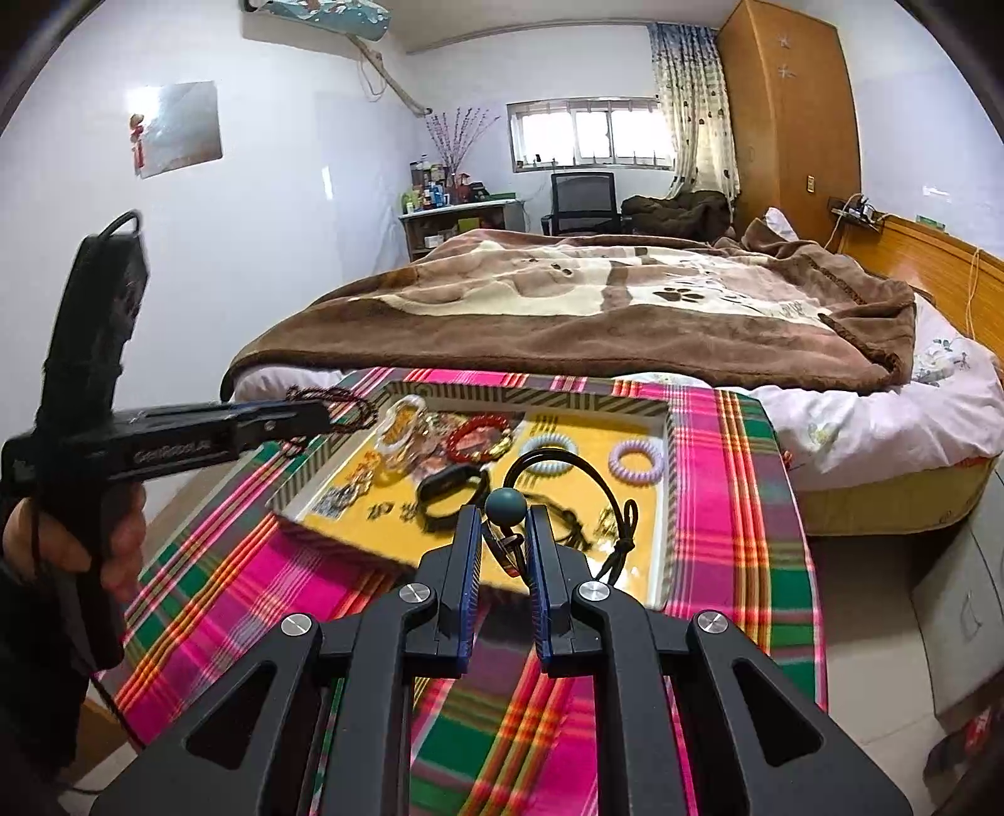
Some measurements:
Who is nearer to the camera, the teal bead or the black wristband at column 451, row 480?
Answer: teal bead
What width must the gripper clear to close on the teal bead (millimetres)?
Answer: 13
